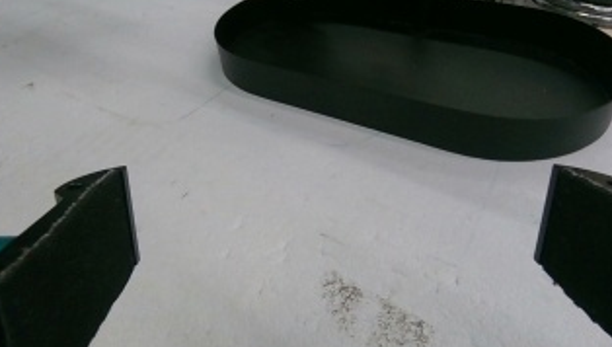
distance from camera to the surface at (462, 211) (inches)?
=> Approximately 8.6 inches
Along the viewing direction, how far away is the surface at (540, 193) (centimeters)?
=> Approximately 22.4 centimeters
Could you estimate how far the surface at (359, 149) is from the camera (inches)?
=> Approximately 10.2 inches
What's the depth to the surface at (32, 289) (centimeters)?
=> Approximately 6.0 centimeters
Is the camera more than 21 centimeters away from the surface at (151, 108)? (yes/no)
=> Yes
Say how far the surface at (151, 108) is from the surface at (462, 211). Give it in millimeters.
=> Approximately 228 millimeters
